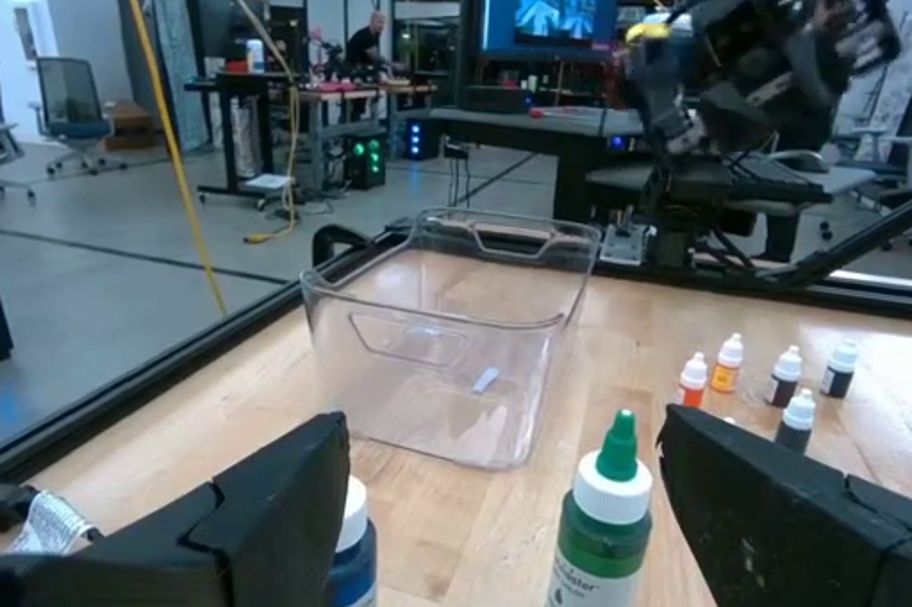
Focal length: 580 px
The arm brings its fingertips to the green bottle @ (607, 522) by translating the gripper 1.9 inches right, 3.3 inches down and 3.0 inches forward.
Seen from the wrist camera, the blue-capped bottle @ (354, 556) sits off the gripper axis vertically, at 3.7 inches down.
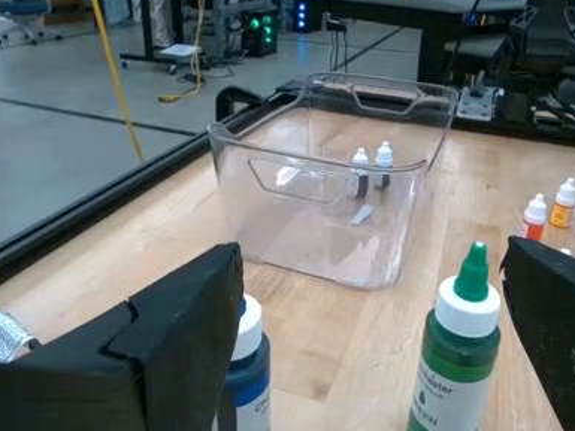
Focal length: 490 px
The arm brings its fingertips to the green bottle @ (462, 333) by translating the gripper 1.9 inches right, 3.3 inches down and 3.0 inches forward.
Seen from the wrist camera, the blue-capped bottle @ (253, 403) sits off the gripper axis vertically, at 4.5 inches down.
